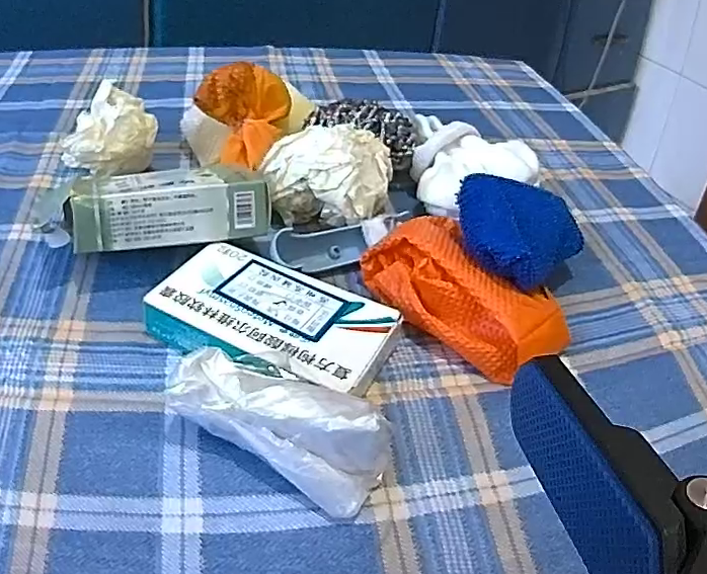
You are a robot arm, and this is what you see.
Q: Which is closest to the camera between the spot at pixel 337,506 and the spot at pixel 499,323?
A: the spot at pixel 337,506
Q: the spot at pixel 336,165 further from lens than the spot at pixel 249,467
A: yep
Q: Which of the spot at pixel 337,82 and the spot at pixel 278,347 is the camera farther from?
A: the spot at pixel 337,82
